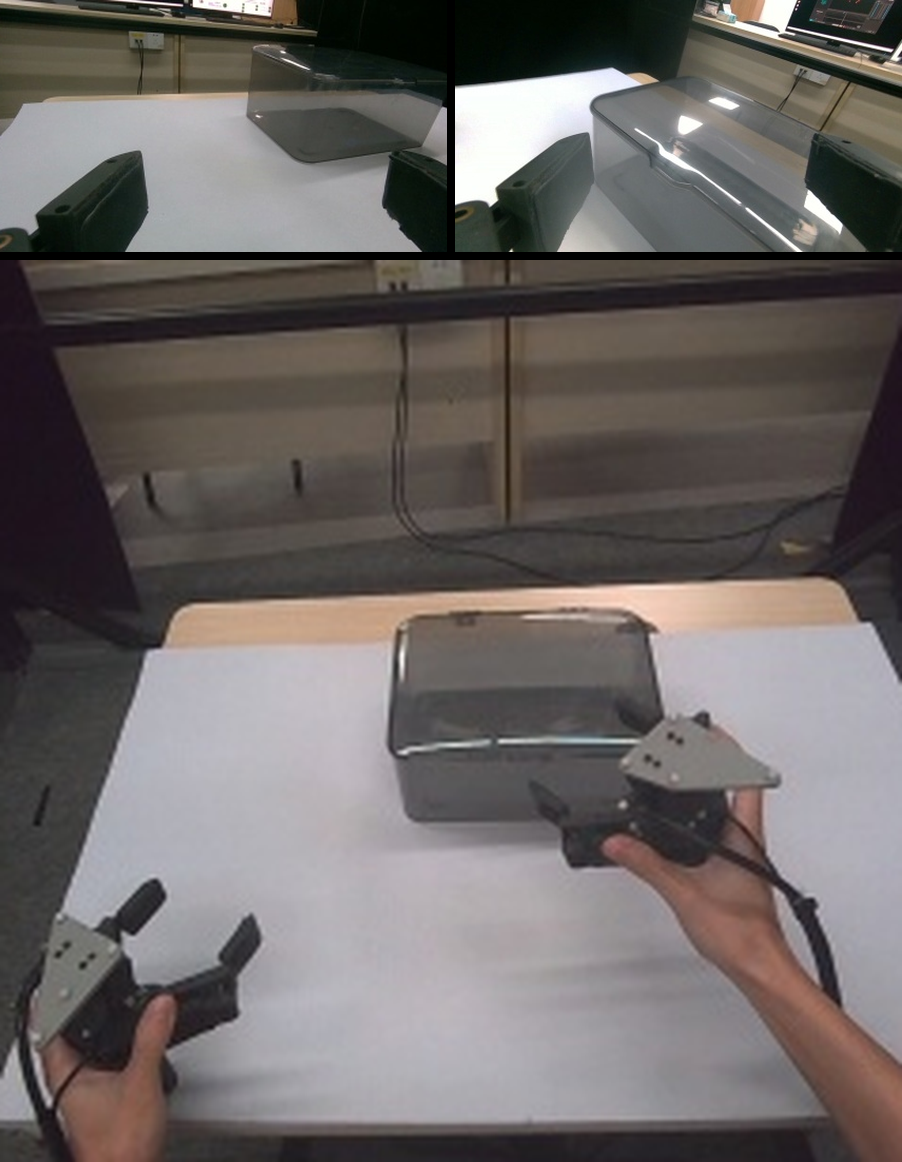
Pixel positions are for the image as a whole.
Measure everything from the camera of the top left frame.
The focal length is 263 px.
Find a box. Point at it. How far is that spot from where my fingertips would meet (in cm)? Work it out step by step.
Where the fingertips would meet: at (261, 162), depth ≈ 11.4 cm
Box: at (344, 103), depth ≈ 27.3 cm
Ahead = object depth − fingertip depth = 27.3 − 11.4 = 15.9 cm
Right of the fingertips ≈ 10.0 cm
Down from the fingertips ≈ -5.1 cm
Total distance = √(ahead² + right² + down²) = √(15.9² + 10.0² + (-5.1)²) = 19.5 cm
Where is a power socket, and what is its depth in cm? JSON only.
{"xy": [145, 40], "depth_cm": 131.8}
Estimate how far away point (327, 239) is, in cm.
20.1
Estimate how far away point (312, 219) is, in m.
0.22
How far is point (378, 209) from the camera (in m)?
0.24
